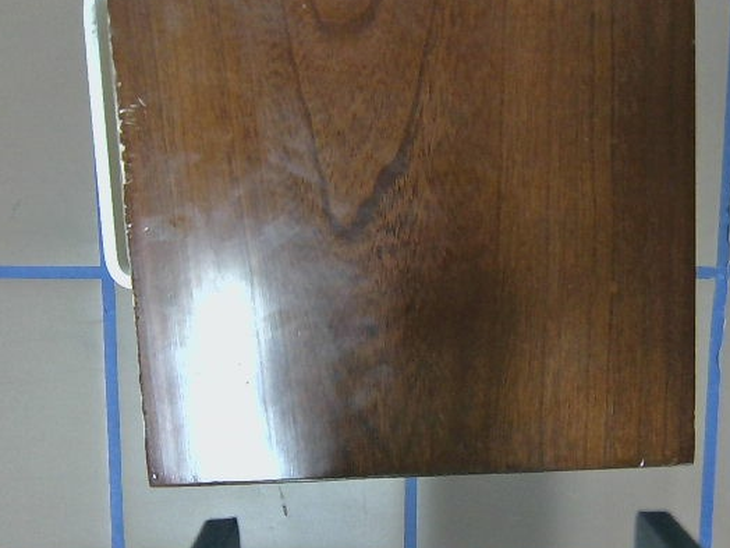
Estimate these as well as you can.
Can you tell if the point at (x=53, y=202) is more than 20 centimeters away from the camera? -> Yes
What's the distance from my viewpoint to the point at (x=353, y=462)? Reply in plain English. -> From where the picture was taken, the point at (x=353, y=462) is about 30.2 centimeters away.
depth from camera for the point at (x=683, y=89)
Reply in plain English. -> The camera's distance to the point at (x=683, y=89) comes out to 28.6 centimeters.
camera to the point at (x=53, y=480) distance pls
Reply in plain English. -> From where the picture was taken, the point at (x=53, y=480) is about 53.3 centimeters away.
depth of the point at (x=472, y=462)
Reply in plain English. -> The camera's distance to the point at (x=472, y=462) comes out to 30.1 centimeters.
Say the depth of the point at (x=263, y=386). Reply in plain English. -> The point at (x=263, y=386) lies at roughly 30.1 centimeters from the camera.
